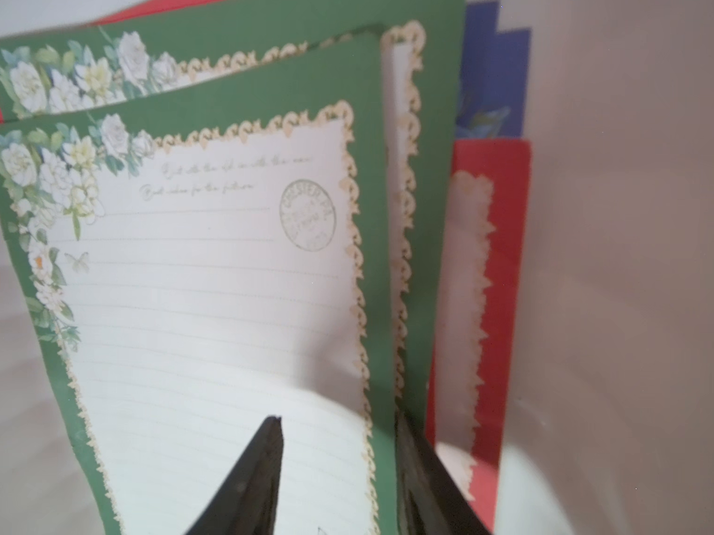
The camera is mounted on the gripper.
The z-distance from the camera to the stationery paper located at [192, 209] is 10.2 centimetres.
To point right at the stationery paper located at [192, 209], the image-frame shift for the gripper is up.
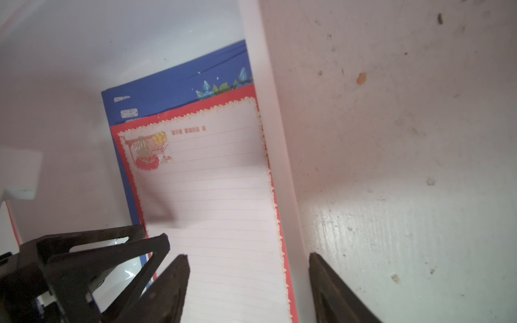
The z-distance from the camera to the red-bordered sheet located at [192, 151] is 17.1 centimetres.
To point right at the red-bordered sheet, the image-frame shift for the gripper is up.
